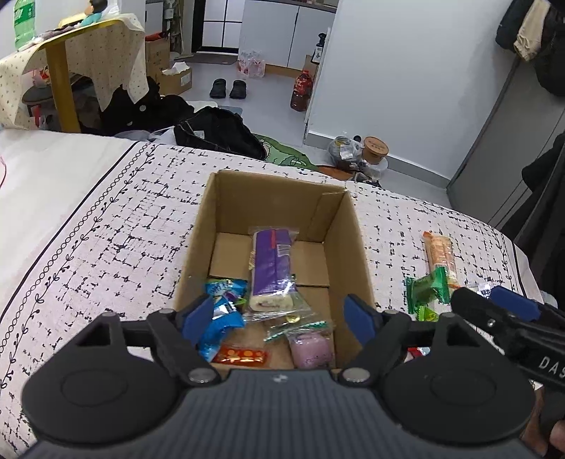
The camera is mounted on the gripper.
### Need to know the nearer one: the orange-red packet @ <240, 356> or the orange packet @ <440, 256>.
That's the orange-red packet.

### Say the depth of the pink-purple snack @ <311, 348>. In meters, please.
0.222 meters from the camera.

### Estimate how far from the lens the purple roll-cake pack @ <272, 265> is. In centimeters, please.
About 26.3 centimeters.

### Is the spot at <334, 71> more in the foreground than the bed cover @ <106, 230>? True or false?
false

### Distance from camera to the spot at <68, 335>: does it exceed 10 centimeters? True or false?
true

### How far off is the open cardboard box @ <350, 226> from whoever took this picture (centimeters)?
26.3 centimeters from the camera.

